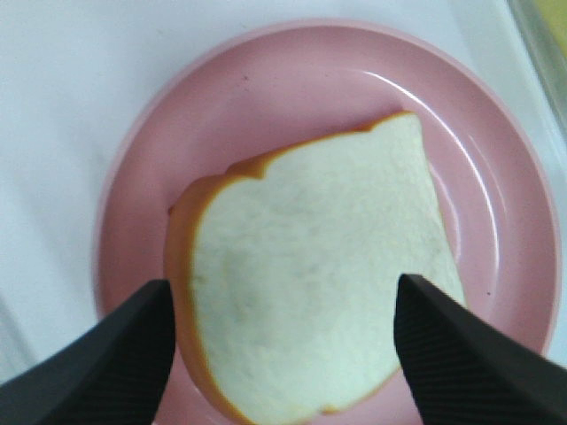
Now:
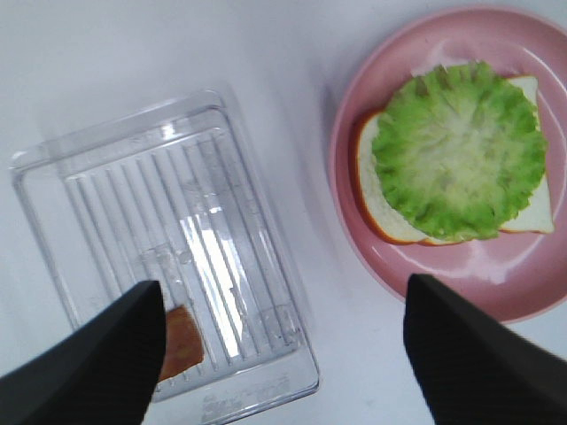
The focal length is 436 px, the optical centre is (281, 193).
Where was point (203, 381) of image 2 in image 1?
out of view
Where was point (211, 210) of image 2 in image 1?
out of view
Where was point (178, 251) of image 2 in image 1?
out of view
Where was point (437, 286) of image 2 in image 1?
on the gripper
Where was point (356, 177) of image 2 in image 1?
hidden
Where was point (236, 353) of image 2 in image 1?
out of view
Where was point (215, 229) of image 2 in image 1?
out of view
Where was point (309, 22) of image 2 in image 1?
[50, 57]
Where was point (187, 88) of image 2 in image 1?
out of view
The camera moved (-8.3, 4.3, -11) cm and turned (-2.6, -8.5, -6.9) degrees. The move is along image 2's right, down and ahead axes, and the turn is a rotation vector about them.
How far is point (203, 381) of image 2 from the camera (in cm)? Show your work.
Match in image 1: out of view, so can't triangulate
Estimated depth ≈ 31.9 cm
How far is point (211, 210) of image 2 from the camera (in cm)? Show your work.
Match in image 1: out of view, so can't triangulate
Estimated depth ≈ 31.4 cm
